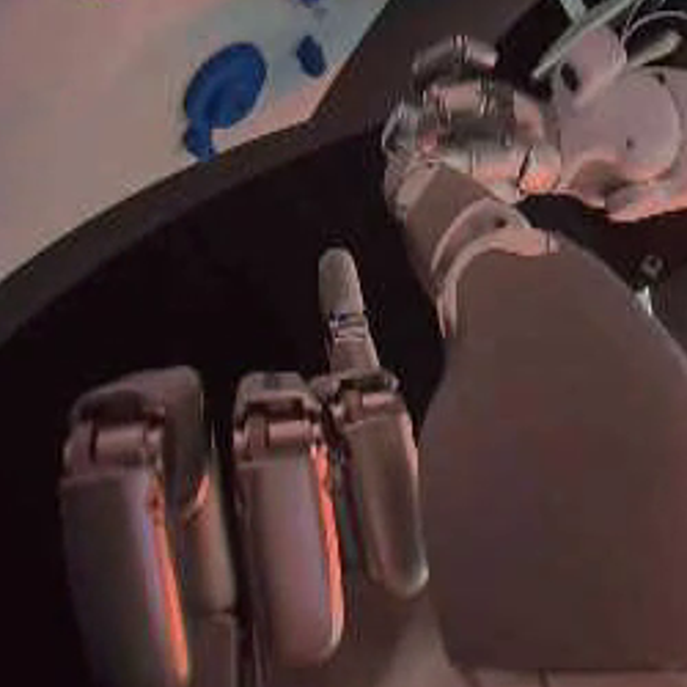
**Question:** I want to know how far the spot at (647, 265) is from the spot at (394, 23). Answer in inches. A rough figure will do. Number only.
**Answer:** 105

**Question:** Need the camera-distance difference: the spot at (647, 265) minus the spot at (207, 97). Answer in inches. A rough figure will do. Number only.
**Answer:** 69

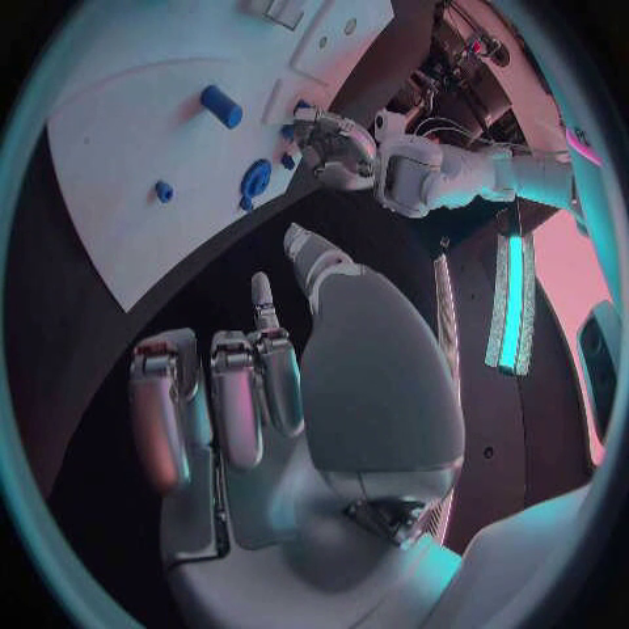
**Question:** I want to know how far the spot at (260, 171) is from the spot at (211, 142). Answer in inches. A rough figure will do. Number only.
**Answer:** 4

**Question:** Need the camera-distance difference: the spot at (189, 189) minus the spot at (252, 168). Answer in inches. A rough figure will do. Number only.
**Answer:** -3

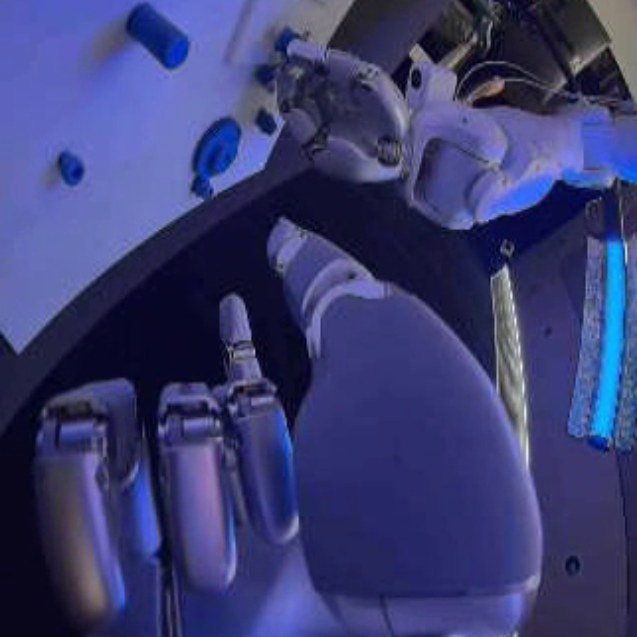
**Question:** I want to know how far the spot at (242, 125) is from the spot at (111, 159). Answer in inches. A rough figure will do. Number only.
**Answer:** 7

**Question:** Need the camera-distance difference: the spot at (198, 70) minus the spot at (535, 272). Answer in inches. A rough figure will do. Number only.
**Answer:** -72

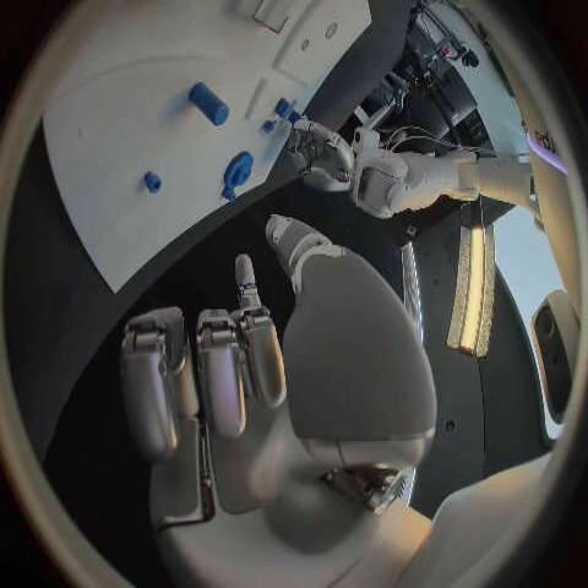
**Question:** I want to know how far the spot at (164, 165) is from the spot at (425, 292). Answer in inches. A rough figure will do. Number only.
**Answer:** 92

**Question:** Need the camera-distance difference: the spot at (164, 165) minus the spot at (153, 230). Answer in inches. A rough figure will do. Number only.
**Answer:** -2

